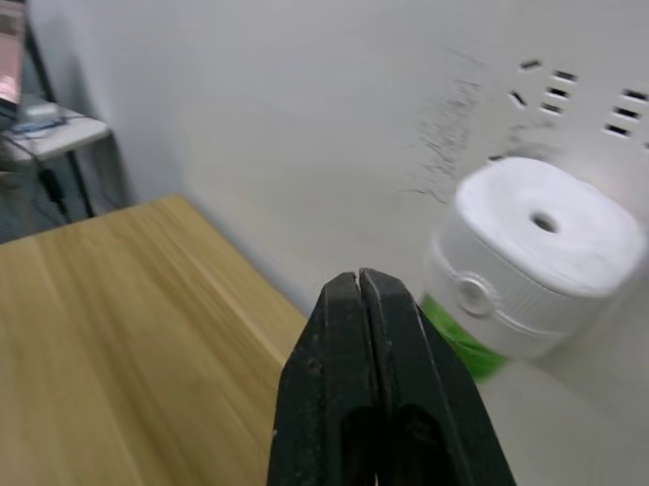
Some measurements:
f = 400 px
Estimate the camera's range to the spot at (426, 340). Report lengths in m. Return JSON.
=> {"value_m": 0.069}
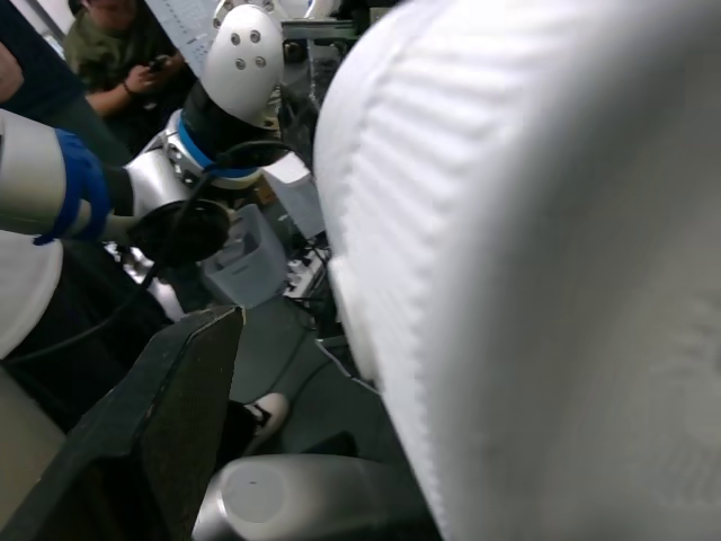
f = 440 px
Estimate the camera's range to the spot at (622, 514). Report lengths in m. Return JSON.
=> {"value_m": 0.065}
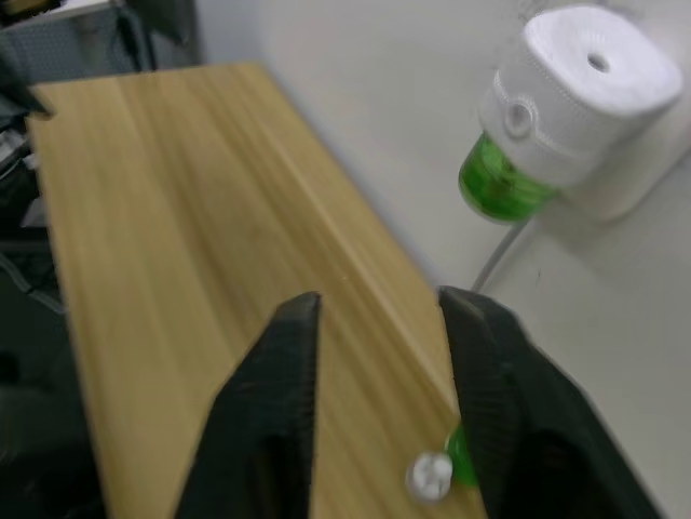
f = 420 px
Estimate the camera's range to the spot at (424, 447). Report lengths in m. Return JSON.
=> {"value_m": 0.311}
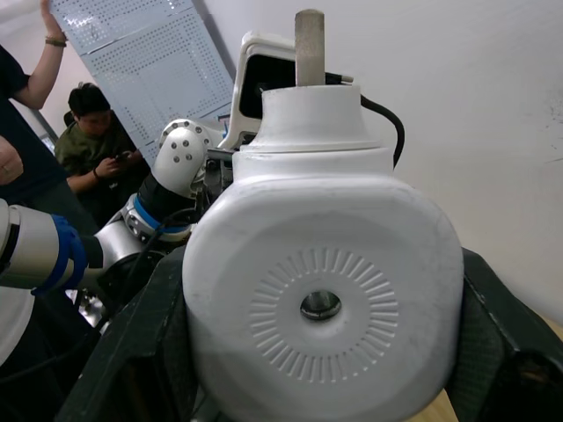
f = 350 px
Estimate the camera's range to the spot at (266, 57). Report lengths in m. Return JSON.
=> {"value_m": 0.204}
